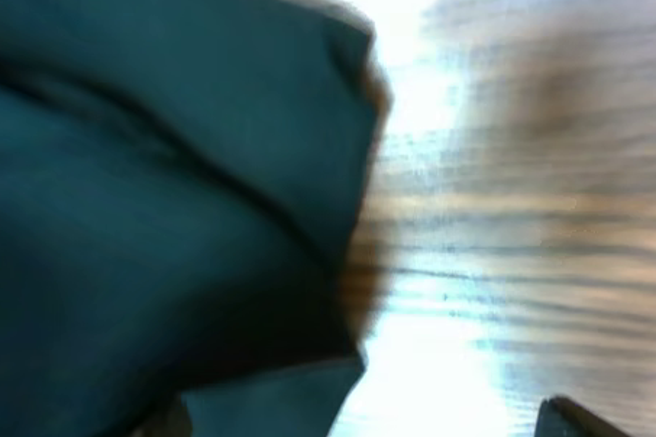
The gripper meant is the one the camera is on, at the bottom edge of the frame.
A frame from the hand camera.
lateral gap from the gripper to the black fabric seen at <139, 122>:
left by 0.059 metres
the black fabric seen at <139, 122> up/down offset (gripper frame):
up by 0.050 metres
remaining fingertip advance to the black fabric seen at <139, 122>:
0.054 metres
